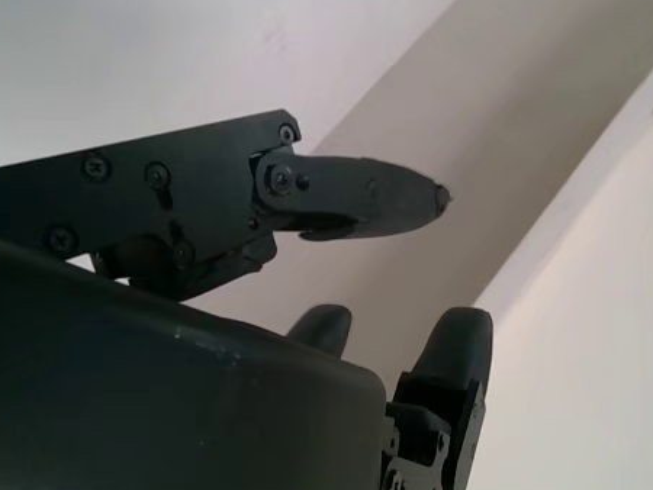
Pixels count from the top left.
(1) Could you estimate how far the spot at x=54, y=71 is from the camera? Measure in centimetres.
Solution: 32.9 centimetres
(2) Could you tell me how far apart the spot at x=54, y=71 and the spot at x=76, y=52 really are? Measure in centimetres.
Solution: 1.6 centimetres
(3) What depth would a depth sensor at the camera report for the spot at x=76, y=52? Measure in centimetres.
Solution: 33.2 centimetres
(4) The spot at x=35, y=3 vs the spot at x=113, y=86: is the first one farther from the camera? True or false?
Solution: false
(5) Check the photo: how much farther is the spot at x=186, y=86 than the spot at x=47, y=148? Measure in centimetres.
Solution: 6.7 centimetres
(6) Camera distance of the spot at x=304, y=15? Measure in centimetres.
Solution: 48.3 centimetres
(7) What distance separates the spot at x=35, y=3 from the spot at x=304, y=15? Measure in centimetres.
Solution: 24.0 centimetres
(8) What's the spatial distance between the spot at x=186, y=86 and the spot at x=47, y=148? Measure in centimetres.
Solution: 11.3 centimetres
